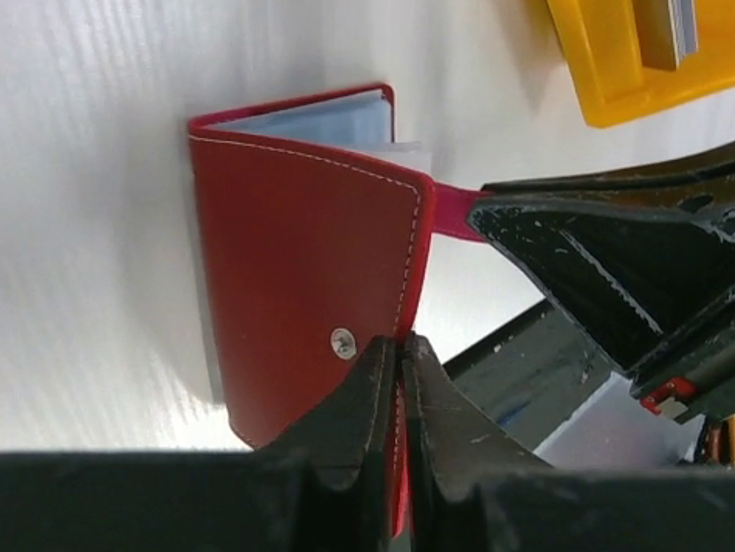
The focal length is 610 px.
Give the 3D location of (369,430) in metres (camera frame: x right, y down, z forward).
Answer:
(0.000, 0.022, 0.088)

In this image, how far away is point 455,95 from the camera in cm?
24.1

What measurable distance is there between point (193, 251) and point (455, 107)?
0.122m

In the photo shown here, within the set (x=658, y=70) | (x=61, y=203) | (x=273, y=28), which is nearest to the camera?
(x=61, y=203)

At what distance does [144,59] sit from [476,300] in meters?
0.202

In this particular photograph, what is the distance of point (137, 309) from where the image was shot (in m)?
0.180

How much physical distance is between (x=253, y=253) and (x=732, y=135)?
497 mm

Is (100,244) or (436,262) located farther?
(436,262)

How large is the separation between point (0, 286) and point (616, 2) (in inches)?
8.82

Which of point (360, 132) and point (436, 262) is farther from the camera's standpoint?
point (436, 262)

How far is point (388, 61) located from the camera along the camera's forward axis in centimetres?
21.1

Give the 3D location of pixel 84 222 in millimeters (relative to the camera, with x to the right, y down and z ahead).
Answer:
(-73, -14, 160)

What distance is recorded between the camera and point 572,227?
19.7 centimetres

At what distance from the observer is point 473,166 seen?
0.267 m

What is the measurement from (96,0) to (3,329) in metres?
0.084

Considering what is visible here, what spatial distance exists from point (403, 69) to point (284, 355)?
0.112 m

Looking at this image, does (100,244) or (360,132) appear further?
(360,132)

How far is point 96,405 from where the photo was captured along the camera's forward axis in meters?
0.182

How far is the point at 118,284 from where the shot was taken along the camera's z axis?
0.568 ft

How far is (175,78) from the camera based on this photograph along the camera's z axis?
0.533 ft

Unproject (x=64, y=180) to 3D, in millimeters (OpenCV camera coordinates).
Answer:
(-75, -24, 153)

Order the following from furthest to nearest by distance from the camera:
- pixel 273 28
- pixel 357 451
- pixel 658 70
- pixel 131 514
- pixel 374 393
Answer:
pixel 658 70 > pixel 273 28 > pixel 374 393 > pixel 357 451 > pixel 131 514

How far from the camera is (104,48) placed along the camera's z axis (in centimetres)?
14.8
